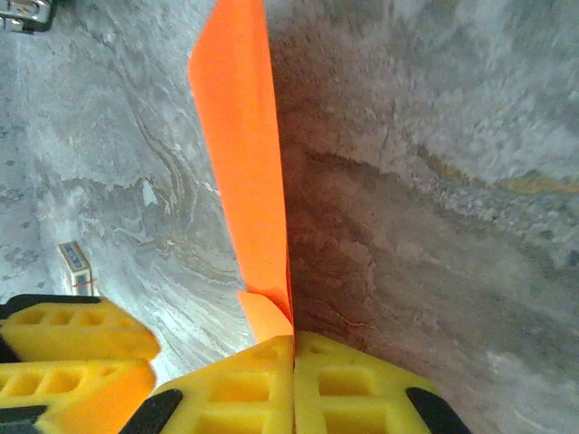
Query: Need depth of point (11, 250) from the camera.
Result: 63.1 cm
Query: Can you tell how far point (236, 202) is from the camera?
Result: 15.3 cm
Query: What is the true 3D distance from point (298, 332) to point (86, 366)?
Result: 9.7 cm
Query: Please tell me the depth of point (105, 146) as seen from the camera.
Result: 27.8 cm
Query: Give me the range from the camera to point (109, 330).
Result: 15.5 cm
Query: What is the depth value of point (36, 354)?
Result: 15.1 cm
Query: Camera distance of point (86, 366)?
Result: 13.5 cm
